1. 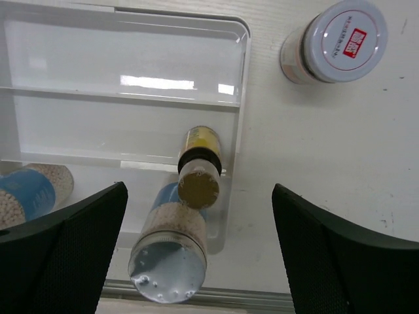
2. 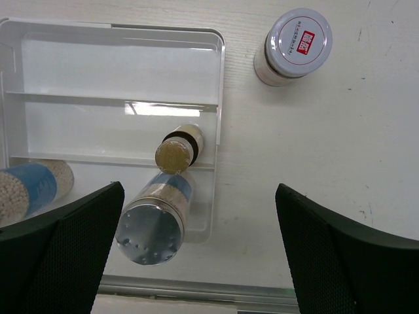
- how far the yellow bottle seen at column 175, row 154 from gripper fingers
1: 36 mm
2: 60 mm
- 2
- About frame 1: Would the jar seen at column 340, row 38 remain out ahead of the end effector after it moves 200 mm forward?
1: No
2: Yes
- 1
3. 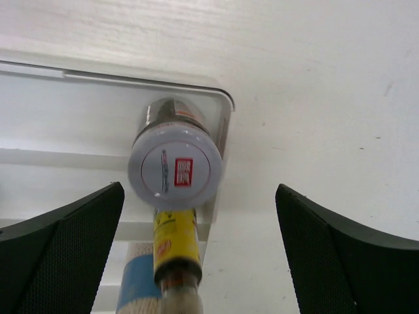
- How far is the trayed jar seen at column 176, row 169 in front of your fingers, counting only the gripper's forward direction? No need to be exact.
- 18 mm
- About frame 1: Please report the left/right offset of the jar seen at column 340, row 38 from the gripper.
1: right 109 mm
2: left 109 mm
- 1
